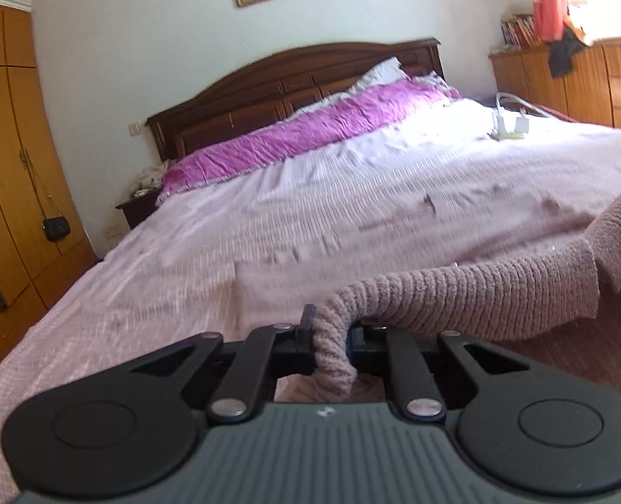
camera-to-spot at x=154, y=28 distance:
1.84 meters.
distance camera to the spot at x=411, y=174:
0.70 meters.
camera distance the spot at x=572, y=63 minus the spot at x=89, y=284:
0.53 meters.
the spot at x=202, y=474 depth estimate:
0.05 meters.
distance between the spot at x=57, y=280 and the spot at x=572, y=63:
3.64 meters.
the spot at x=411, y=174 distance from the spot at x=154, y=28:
2.29 meters.
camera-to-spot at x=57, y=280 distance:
1.89 meters.
